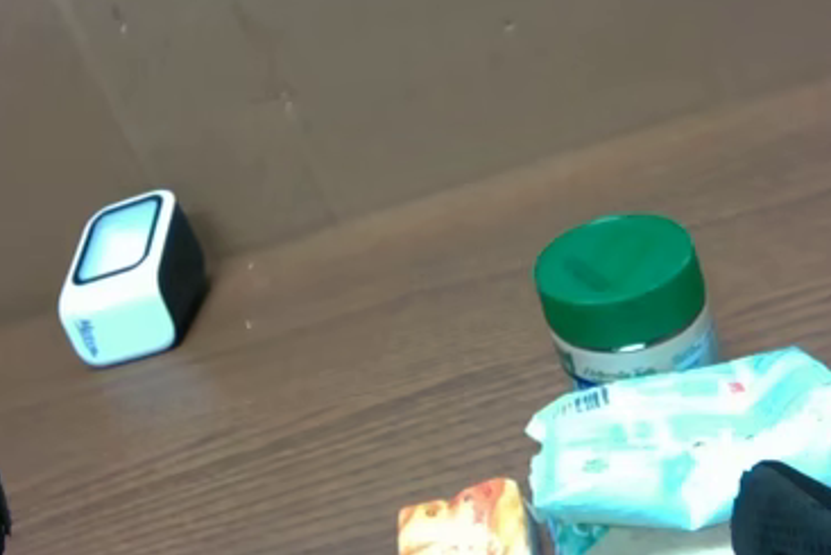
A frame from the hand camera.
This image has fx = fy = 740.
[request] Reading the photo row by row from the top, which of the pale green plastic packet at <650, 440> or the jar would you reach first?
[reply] The jar
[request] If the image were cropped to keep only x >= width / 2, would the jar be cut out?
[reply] No
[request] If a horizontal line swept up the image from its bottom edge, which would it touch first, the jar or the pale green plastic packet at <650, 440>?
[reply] The pale green plastic packet
